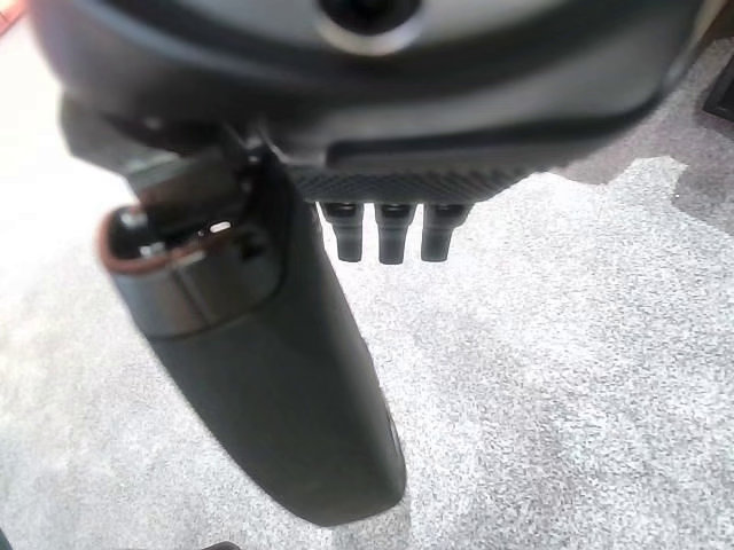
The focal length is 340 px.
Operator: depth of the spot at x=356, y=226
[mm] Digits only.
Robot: 199
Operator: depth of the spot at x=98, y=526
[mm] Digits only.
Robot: 539
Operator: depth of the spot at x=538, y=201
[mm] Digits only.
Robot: 508
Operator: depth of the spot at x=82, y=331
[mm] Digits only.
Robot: 710
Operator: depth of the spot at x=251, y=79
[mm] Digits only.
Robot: 49
